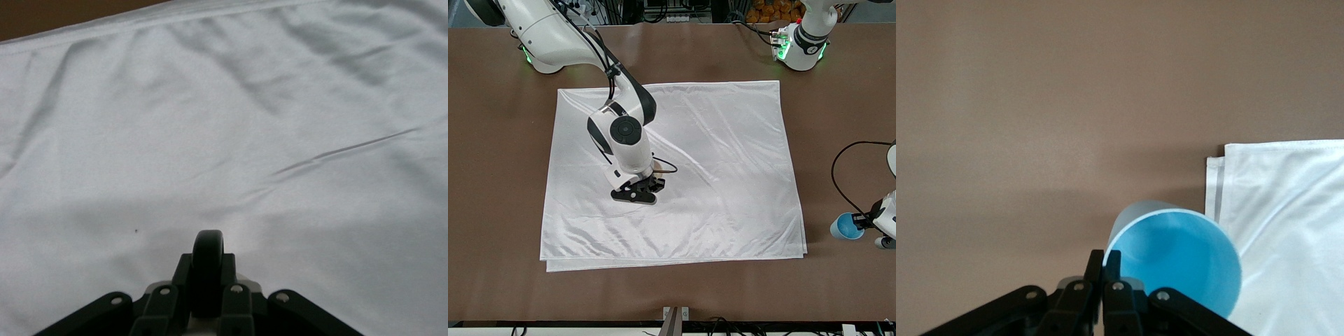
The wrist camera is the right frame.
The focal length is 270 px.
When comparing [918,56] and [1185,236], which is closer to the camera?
[1185,236]

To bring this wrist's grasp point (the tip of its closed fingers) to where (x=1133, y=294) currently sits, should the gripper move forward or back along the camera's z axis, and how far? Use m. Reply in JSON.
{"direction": "back", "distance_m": 0.045}

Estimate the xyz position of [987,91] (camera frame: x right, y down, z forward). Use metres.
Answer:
(-0.156, -0.093, 0.314)

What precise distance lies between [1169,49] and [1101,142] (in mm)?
130

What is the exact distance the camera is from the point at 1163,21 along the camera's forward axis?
305mm

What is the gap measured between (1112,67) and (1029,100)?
0.334 ft

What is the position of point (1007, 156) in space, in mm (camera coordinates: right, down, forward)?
(-134, -17, 316)

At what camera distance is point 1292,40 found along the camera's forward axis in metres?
0.301

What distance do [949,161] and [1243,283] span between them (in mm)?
373

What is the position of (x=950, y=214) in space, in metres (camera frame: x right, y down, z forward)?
(-0.204, 0.052, 0.321)

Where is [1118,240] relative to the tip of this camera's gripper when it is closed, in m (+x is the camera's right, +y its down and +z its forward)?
(0.008, -0.004, 0.059)

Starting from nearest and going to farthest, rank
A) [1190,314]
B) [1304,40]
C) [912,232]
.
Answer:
[1190,314], [1304,40], [912,232]

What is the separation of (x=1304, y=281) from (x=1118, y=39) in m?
0.348

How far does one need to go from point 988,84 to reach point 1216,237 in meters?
0.296

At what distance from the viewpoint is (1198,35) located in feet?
0.999

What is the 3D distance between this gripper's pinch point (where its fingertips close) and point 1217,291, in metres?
0.070

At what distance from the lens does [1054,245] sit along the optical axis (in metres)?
0.318

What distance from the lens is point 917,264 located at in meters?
0.324

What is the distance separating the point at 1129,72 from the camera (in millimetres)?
308

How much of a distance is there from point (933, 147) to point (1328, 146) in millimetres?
455

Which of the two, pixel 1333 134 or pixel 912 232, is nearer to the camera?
pixel 1333 134

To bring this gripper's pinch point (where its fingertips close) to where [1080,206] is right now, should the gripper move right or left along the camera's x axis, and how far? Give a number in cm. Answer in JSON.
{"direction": "left", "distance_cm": 3.7}

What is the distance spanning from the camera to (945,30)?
313 mm

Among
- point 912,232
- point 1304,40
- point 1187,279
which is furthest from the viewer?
point 912,232

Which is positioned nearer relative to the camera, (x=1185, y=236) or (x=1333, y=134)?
(x=1185, y=236)

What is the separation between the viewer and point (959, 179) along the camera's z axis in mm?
319

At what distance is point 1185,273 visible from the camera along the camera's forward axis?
201 millimetres
